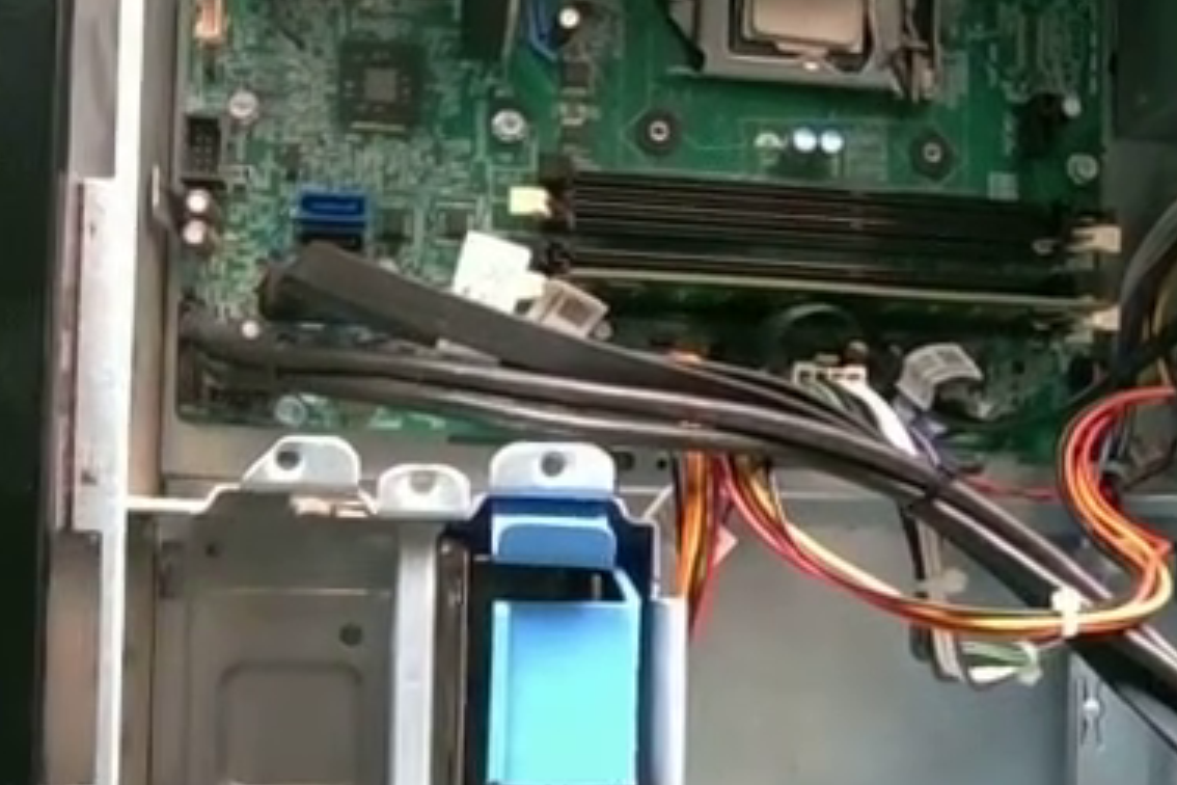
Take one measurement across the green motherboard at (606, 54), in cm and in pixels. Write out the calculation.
True size ≈ 24.5 cm
Endpoints: (186, 50), (1107, 59)
Size in pixels = √((1107 - 186)² + (59 - 50)²) = 921 px
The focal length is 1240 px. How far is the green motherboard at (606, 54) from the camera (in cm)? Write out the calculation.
Distance from the camera = focal length · true size / size in pixels = 1240 · 24.5 / 921 = 33.0 cm
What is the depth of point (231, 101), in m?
0.300
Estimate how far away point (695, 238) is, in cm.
31.2
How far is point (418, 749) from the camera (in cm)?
17.1
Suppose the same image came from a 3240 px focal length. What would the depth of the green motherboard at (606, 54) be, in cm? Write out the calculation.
Distance from the camera = focal length · true size / size in pixels = 3240 · 24.5 / 921 = 86.2 cm
